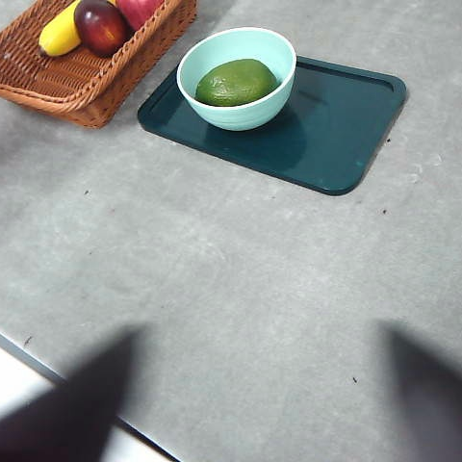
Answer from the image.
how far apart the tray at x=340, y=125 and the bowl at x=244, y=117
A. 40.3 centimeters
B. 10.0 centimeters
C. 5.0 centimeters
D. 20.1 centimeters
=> B
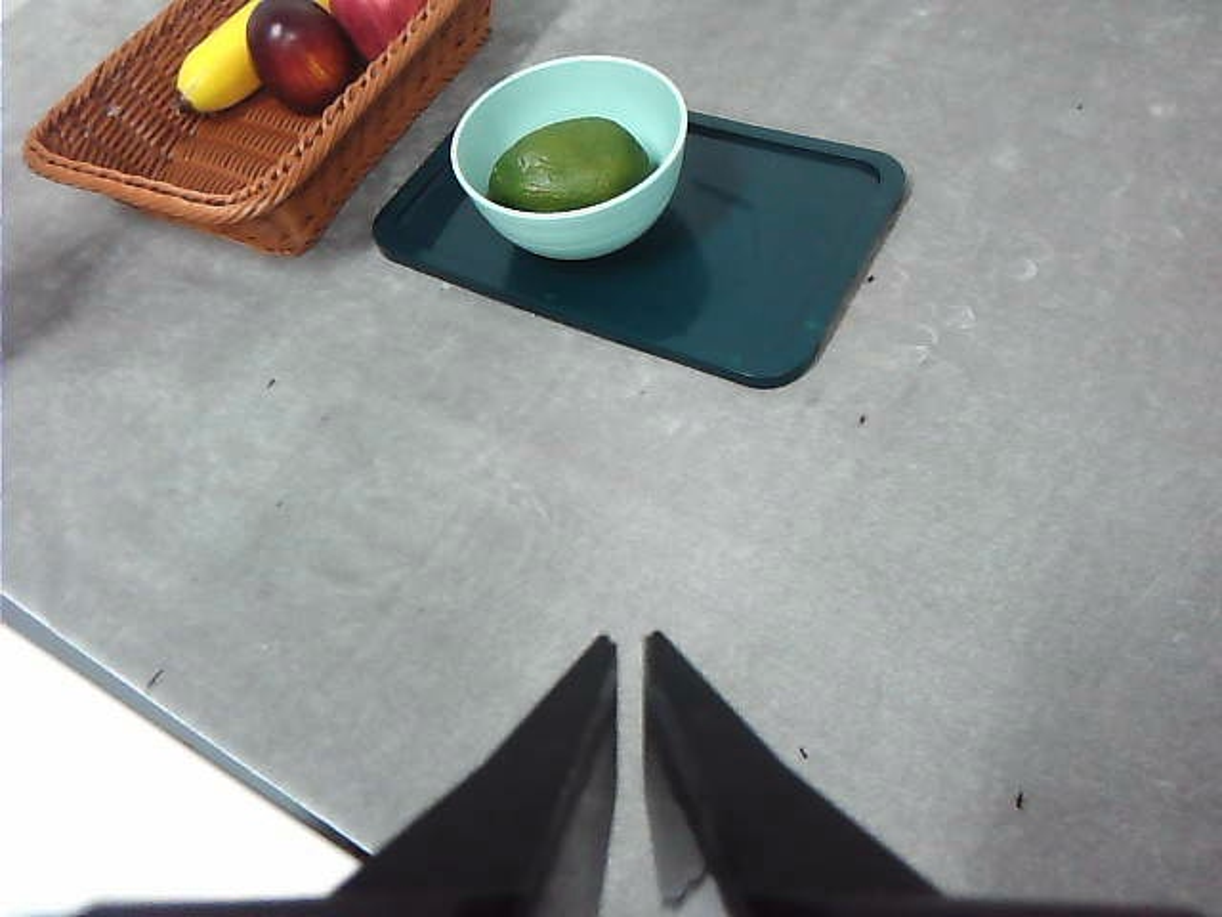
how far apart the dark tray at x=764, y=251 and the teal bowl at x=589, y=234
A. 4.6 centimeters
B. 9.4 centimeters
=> B
